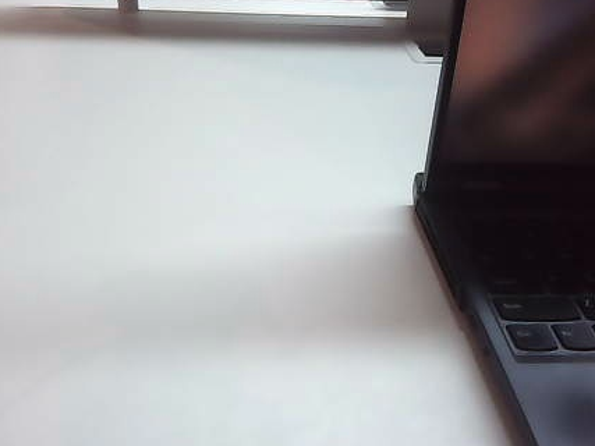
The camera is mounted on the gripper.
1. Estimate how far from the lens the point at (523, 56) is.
around 35.3 cm
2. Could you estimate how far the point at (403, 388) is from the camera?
around 28.1 cm
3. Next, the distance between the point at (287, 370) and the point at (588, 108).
around 23.1 cm
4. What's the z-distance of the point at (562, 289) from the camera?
around 31.7 cm
